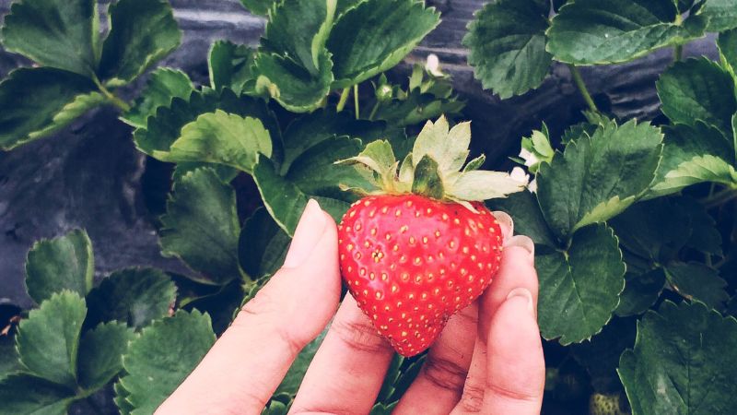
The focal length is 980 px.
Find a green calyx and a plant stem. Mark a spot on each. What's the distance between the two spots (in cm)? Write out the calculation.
Green calyx: at (433, 168), depth ≈ 27.8 cm
Plant stem: at (582, 88), depth ≈ 38.4 cm
Difference in the image plane ≈ 7.5 cm
Depth difference = 38.4 - 27.8 = 10.6 cm
Total distance = sqrt(difference in the image plane^2 + depth difference^2) = sqrt(7.5^2 + 10.6^2) = 13.0 cm
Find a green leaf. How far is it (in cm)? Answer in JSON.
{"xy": [194, 109], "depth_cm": 35.3}
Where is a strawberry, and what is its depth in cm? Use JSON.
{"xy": [421, 235], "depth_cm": 27.8}
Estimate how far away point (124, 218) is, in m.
0.432
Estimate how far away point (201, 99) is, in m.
0.352
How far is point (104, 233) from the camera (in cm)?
43.2
